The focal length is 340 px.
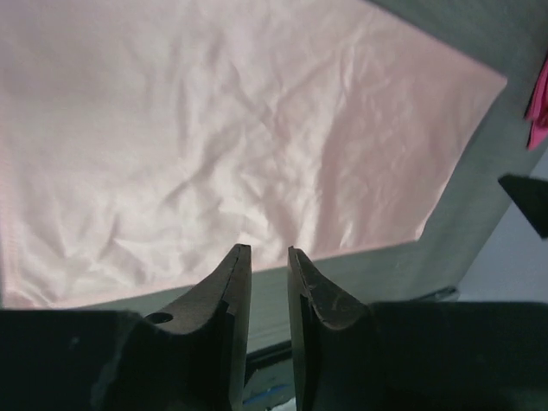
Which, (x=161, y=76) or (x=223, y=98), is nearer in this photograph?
(x=161, y=76)

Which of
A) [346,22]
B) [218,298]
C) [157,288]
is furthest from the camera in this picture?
[157,288]

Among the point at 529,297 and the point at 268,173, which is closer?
the point at 268,173

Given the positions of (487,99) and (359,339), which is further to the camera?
(487,99)

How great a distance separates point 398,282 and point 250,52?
18.83 inches

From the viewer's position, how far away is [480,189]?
573 millimetres

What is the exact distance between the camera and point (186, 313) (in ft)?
0.24

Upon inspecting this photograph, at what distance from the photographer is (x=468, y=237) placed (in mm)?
667

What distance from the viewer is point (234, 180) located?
262 mm

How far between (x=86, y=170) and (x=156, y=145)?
43 mm

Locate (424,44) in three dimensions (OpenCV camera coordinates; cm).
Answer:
(13.8, -14.7, 30.9)

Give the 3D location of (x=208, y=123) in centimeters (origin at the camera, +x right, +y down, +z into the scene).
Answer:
(-4.3, -5.4, 22.5)

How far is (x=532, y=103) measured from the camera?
0.51 m

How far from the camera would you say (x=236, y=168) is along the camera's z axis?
257 millimetres

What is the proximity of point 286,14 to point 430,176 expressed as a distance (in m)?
0.32

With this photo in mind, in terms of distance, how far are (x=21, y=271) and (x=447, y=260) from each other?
684 millimetres

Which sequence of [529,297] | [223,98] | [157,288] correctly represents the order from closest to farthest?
[223,98]
[157,288]
[529,297]

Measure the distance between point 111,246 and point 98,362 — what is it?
0.22 metres

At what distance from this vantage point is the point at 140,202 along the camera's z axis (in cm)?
22.6

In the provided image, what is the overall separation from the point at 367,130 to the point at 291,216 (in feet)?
0.36

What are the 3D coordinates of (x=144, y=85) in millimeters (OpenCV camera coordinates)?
(-73, -68, 191)

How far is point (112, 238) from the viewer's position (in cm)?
22.7

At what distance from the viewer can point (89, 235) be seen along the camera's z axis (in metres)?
0.22
